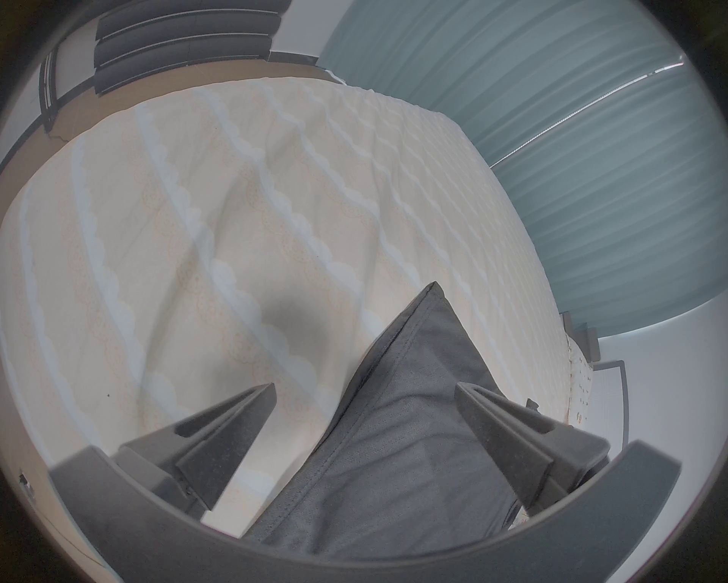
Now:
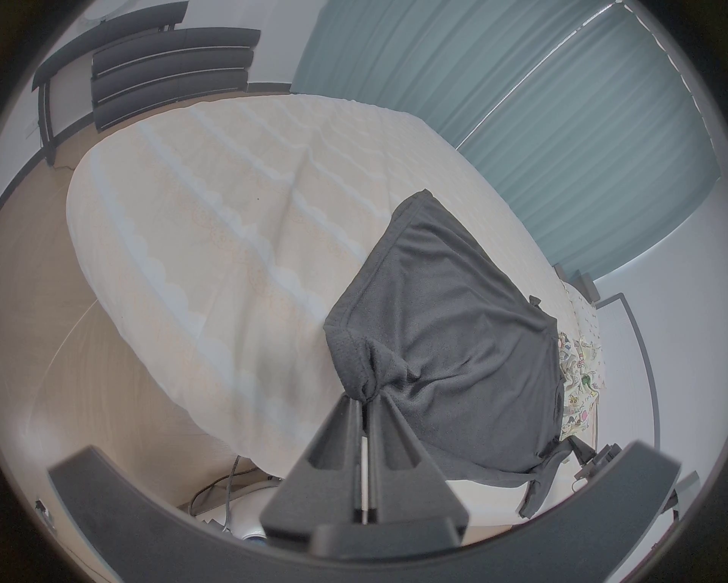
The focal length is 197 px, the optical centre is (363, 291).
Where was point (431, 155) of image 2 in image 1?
[461, 186]
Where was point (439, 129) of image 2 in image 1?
[476, 139]
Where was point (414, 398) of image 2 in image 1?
out of view
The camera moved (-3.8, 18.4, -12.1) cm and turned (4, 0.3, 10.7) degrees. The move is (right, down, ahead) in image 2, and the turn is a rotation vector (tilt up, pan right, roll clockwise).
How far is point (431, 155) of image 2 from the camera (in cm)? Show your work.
Same point in image 1: (461, 186)
Lens distortion: too large to triangulate
Depth by eye ≈ 54.8 cm
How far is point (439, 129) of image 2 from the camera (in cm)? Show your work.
Same point in image 1: (476, 139)
Lens distortion: too large to triangulate
Depth by eye ≈ 115.6 cm
